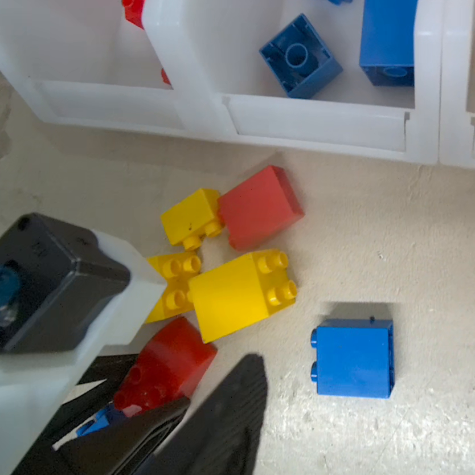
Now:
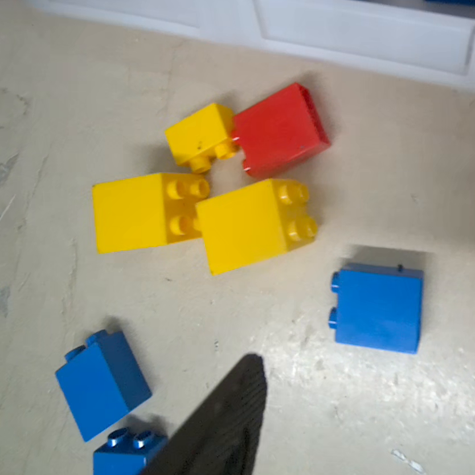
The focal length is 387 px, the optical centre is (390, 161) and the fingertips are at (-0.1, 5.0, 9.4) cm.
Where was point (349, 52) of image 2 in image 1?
[309, 140]
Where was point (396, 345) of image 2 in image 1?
[373, 391]
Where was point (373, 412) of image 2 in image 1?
[358, 457]
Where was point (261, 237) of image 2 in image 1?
[247, 304]
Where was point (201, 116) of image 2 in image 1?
[191, 200]
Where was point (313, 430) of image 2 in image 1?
out of view
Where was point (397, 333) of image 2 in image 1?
[373, 380]
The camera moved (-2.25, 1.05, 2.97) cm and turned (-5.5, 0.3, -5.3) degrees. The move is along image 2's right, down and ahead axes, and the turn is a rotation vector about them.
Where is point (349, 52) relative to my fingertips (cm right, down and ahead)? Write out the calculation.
Same point in image 1: (309, 140)
Lens distortion: small, but non-square pixels can throw off triangulation
Depth ~ 16.3 cm
Right of the camera ~ -1.7 cm
Down from the camera ~ -4.3 cm
From the fingertips = (right, down, depth) - fingertips = (-1.7, -4.3, 16.3) - (-0.1, 5.0, 9.4) = (-1.6, -9.3, 6.9) cm
Between the fingers? no
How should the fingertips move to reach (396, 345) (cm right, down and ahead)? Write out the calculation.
Same point in image 1: (373, 391)
Lens distortion: small
Without the rotation = (373, 391) rotated by (5.5, -0.3, 5.3) degrees = (353, 341)
Disparity in x = 353 - 396 = -43 px
Pixels from centre = 353 - 390 = -37 px
Depth = (focal length * move right - pixels from centre * move ahead) / disparity = (387 * (-2.25) - (-37) * 2.97) / (-43) = (-870.75 - (-109.89)) / (-43) = -760.86 / (-43) = 17.7 cm
Right of the camera ~ 0.3 cm
Down from the camera ~ 7.9 cm
From the fingertips = (right, down, depth) - fingertips = (0.3, 7.9, 17.7) - (-0.1, 5.0, 9.4) = (0.4, 2.9, 8.3) cm
Between the fingers? no
